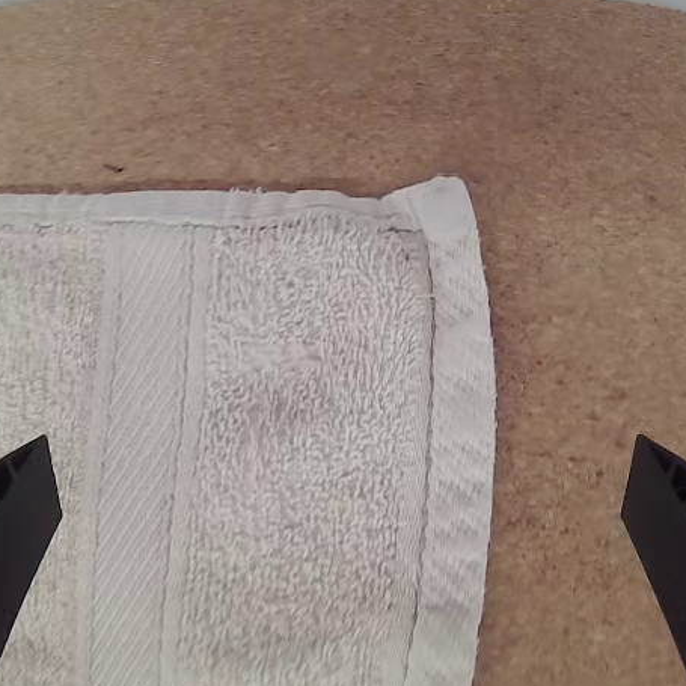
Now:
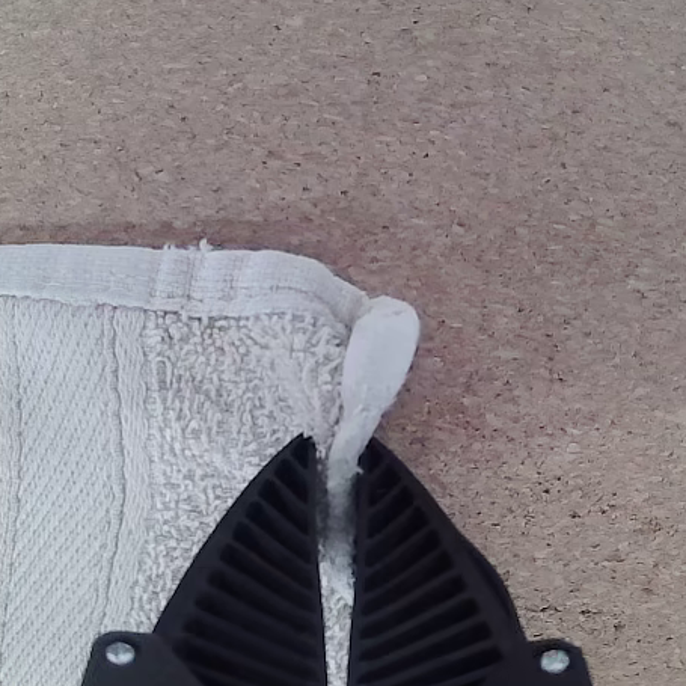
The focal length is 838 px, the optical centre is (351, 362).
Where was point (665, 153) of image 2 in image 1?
[620, 134]
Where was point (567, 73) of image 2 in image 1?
[550, 82]
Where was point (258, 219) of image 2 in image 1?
[338, 176]
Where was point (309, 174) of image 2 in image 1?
[374, 148]
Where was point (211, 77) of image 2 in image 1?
[308, 84]
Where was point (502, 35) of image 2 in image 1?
[505, 58]
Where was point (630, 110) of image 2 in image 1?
[595, 106]
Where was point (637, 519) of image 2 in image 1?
[605, 385]
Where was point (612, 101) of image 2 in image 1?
[582, 100]
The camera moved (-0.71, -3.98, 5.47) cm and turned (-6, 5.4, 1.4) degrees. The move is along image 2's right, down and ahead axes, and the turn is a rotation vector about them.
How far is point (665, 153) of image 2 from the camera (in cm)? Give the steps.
In image 1: (620, 134)
Lens distortion: too large to triangulate
Depth by eye ≈ 12.7 cm
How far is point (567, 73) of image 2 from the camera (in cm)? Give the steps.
In image 1: (550, 82)
Lens distortion: too large to triangulate
Depth by eye ≈ 12.7 cm
